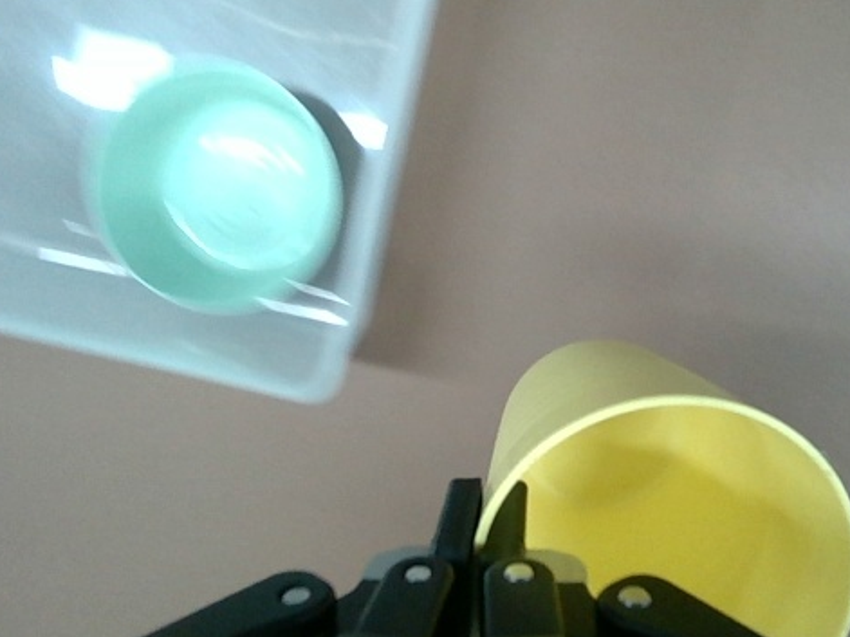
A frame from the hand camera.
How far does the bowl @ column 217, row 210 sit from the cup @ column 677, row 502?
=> 29.3 cm
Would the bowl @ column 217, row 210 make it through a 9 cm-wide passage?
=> no
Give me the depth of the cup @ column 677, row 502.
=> 21.0 cm
